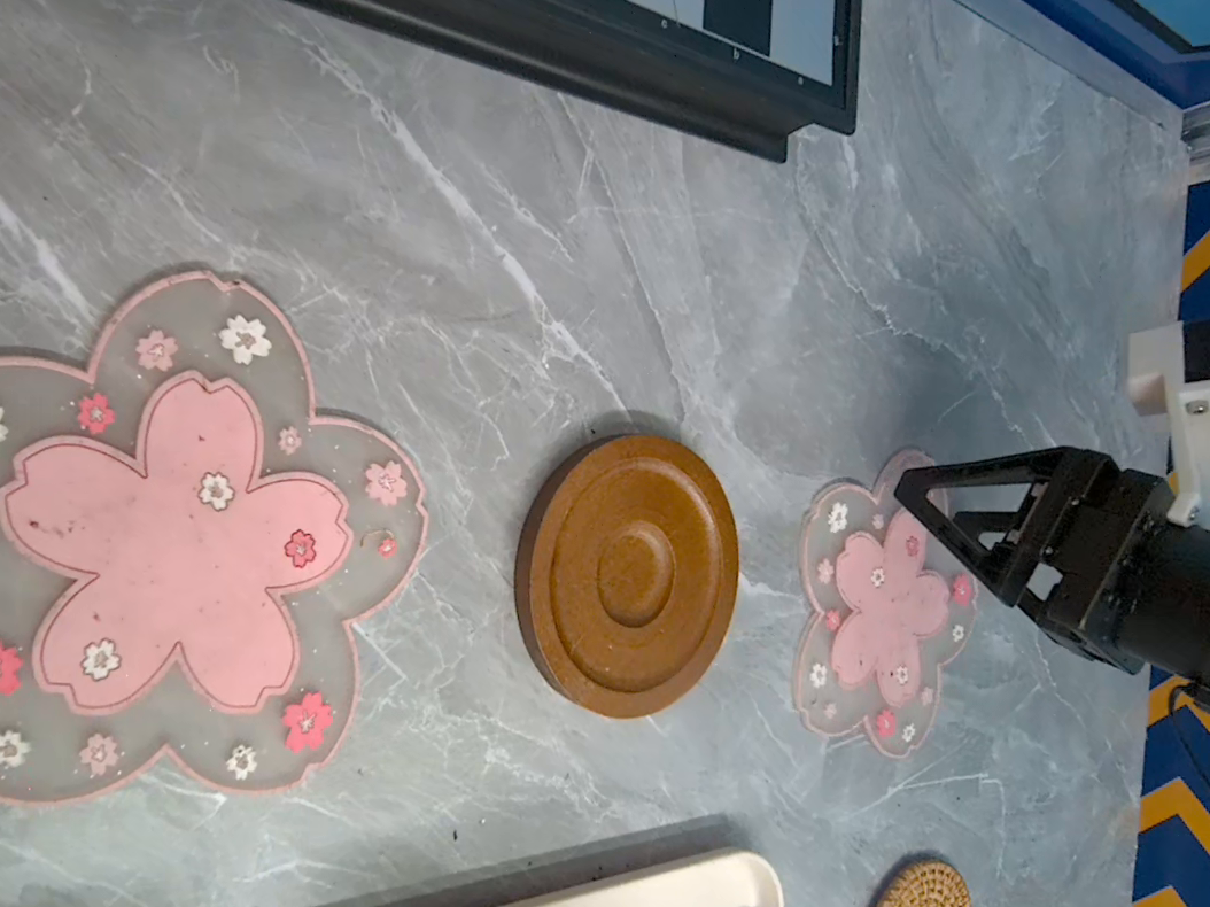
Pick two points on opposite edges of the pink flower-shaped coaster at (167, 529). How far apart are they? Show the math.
Physical size ≈ 13.9 cm
Opposite edges: (108, 324), (225, 788)
Size in the image = √((225 − 108)² + (788 − 324)²) = 479 px
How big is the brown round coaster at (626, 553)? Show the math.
Physical size ≈ 10.7 cm
Opposite edges: (627, 436), (627, 716)
Size in the image = 716 − 436 = 280 px
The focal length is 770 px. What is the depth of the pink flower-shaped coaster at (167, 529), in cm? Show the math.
Depth = focal length × physical size ÷ size in the image = 770 × 13.9 ÷ 479 = 22.3 cm
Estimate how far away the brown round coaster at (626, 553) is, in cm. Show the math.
Depth = focal length × physical size ÷ size in the image = 770 × 10.7 ÷ 280 = 29.4 cm
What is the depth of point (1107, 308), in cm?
51.6
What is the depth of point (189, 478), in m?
0.238
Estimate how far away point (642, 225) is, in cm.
32.1
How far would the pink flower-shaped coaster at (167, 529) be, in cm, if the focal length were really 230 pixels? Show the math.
Depth = focal length × physical size ÷ size in the image = 230 × 13.9 ÷ 479 = 6.7 cm
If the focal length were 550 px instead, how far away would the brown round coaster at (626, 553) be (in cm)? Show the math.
Depth = focal length × physical size ÷ size in the image = 550 × 10.7 ÷ 280 = 21.0 cm
